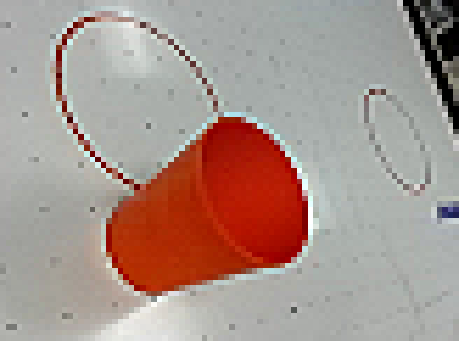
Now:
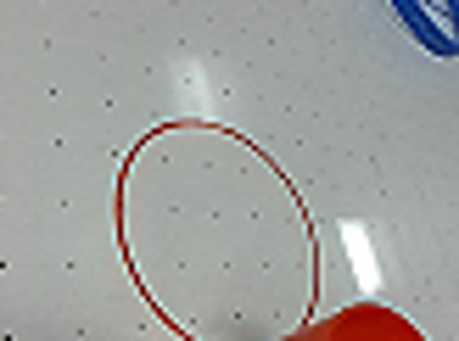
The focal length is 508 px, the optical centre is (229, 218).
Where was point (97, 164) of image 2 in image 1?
[38, 44]
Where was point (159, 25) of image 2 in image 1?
out of view
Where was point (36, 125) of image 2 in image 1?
out of view
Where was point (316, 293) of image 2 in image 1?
hidden
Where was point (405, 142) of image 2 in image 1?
[302, 49]
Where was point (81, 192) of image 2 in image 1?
[26, 62]
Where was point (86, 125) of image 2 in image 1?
[26, 11]
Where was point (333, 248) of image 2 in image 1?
hidden
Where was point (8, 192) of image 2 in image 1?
out of view
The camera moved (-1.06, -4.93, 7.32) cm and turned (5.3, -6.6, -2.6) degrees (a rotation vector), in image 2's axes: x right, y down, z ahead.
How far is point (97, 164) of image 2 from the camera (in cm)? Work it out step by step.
Same point in image 1: (38, 44)
Lens distortion: small
Without the rotation = (38, 44) rotated by (-5.3, 6.6, 2.6) degrees = (113, 93)
Parallax in y = 93 - 164 = -71 px
Pixels from centre = 93 - 218 = -125 px
Depth = (focal length * move down - pixels from centre * move ahead) / parallax = (508 * (-4.93) - (-125) * 7.32) / (-71) = (-2504.44 - (-915)) / (-71) = -1589.44 / (-71) = 22.4 cm
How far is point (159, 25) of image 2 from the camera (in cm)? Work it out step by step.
Same point in image 1: out of view, so can't triangulate
Depth ≈ 27.2 cm
